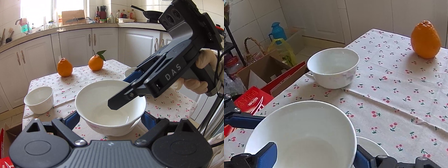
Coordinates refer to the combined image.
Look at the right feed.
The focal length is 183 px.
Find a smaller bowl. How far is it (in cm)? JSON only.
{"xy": [333, 67], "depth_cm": 41.6}
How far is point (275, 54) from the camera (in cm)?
114.8
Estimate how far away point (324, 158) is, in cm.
16.3
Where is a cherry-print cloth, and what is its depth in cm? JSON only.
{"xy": [418, 108], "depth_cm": 29.7}
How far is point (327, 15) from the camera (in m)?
1.415
